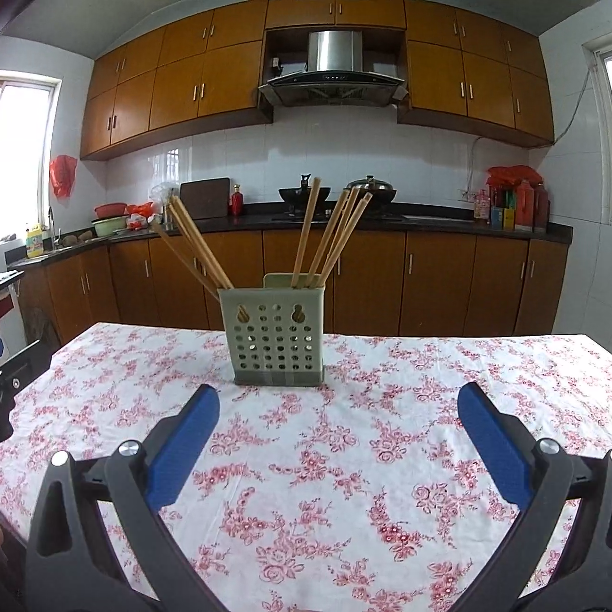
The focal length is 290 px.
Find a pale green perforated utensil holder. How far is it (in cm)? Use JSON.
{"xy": [276, 347], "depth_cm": 36.9}
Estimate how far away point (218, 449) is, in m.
0.268
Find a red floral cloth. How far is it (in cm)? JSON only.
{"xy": [349, 494], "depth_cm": 22.8}
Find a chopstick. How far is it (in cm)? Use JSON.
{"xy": [334, 255], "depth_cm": 31.6}
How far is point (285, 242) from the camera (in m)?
1.483
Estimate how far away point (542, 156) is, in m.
1.582
